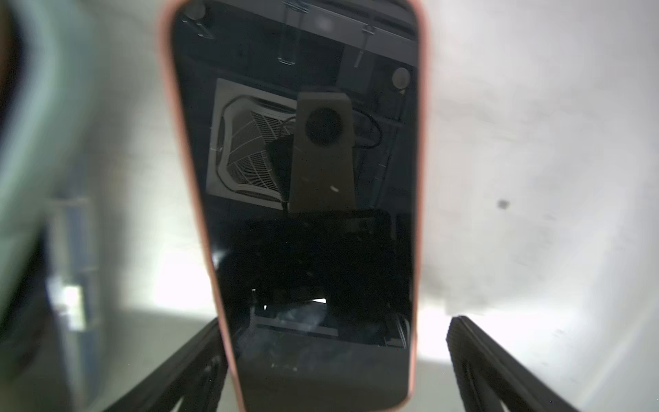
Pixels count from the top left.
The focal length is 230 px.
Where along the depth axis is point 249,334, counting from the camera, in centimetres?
8.5 centimetres
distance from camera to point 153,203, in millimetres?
81 millimetres
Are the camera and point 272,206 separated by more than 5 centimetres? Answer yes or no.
yes
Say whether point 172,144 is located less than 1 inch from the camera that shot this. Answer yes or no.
no
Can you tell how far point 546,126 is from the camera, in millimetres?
85 millimetres
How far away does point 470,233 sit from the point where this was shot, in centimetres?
9.6 centimetres
